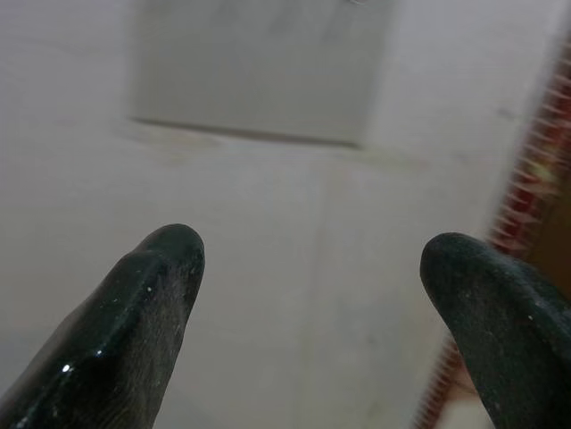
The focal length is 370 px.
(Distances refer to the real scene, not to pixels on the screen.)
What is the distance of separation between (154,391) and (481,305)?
0.070m

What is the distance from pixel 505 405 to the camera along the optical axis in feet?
0.229

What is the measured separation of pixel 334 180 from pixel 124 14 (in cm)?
32.7

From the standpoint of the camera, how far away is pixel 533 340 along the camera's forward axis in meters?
0.062

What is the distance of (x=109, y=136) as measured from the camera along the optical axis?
0.440 metres

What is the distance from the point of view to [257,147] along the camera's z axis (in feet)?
1.588

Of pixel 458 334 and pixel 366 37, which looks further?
pixel 366 37

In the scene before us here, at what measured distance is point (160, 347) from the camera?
0.074 metres

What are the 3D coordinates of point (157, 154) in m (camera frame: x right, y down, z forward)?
(-0.166, -0.074, 0.461)

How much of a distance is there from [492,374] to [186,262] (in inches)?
2.82

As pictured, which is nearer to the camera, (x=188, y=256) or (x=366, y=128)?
(x=188, y=256)

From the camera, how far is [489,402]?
2.94 inches

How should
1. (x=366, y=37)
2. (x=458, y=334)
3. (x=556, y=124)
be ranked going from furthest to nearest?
(x=556, y=124)
(x=366, y=37)
(x=458, y=334)

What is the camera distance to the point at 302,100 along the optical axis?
0.471m

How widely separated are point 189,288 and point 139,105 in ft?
1.311

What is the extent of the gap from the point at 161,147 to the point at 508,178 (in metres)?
0.552

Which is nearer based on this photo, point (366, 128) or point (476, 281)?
point (476, 281)

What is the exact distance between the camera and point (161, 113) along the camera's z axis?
0.441 metres

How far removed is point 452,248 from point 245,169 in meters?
0.420

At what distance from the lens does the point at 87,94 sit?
416 mm

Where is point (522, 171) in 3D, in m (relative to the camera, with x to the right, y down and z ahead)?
(0.391, -0.069, 0.603)

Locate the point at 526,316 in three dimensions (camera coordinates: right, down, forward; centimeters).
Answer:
(4.3, 1.9, 6.5)

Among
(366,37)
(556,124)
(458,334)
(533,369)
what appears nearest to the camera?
(533,369)
